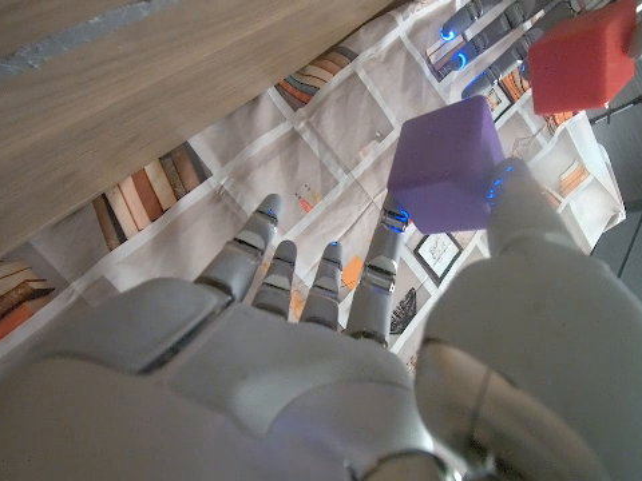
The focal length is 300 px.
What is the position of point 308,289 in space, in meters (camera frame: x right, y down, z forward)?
(-0.019, 0.083, 0.551)

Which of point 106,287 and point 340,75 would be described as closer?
point 106,287

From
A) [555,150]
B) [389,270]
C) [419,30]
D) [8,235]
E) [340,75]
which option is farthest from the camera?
[555,150]

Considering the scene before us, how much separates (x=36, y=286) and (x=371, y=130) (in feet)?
1.87

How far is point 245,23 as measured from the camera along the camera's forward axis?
380 mm

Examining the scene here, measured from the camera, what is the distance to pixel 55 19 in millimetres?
239

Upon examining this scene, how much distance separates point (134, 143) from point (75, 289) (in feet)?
0.67

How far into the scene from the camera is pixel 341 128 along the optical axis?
0.60 m

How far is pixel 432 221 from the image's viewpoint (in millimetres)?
138

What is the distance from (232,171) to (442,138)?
0.47 meters

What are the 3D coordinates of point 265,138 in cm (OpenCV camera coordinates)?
(-9.6, -17.2, 57.1)

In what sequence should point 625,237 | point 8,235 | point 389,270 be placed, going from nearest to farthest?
point 389,270 < point 8,235 < point 625,237

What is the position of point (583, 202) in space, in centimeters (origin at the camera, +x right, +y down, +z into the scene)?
(74.3, -10.0, 75.9)

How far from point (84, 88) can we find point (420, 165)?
0.33m

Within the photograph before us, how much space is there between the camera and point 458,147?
0.372ft

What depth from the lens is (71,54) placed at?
0.879ft

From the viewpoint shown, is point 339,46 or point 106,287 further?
point 339,46

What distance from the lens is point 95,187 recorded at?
17.64 inches

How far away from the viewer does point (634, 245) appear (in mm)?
1400

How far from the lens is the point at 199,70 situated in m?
0.39

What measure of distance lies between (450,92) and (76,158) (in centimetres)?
69.2

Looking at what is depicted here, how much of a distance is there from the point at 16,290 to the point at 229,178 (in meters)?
0.30

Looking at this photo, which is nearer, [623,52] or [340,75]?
[623,52]
